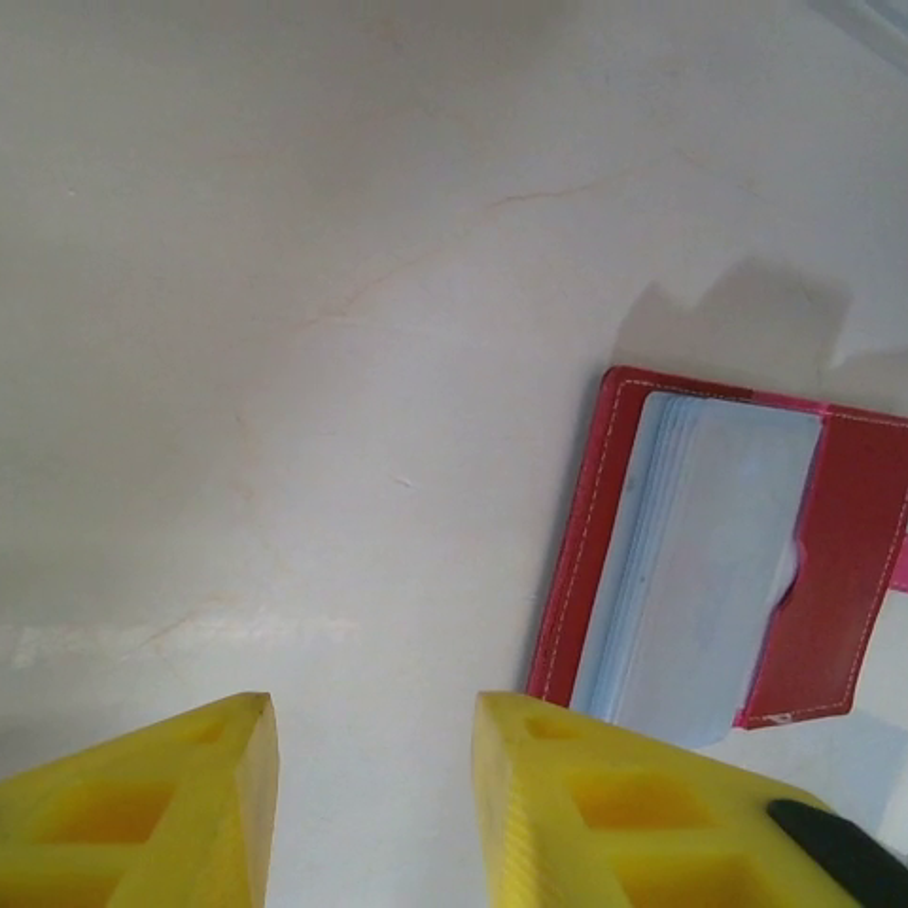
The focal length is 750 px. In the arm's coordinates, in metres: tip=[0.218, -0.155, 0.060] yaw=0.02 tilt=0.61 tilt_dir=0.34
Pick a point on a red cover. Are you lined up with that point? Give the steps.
Red cover: pixel (873, 453)
Going straight down, the gripper lands at: (230, 596)
Gap right in the picture ≈ 0.208 m
Gap up in the picture ≈ -0.006 m (measured parallel to the ground, though from here the point appears above the landing spot)
Picture right, in the arm's axes = (cos(yaw), sin(yaw)) = (cos(0.02), sin(0.02)) = (1.000, 0.020)
Picture up, in the arm's axes = (-sin(yaw), cos(yaw)) = (-0.020, 1.000)
Move = gap right × picture right + gap up × picture up = 0.208 × (1.000, 0.020) + (-0.006) × (-0.020, 1.000) = (0.208, -0.002) m
Target = tip + move = (0.218, -0.155) + (0.208, -0.002) = (0.426, -0.157) m
Distance to move = √(0.208² + (-0.002)²) = 0.208 m
Lined up (within 0.02 m)? 0.208 ≥ 0.02, so no
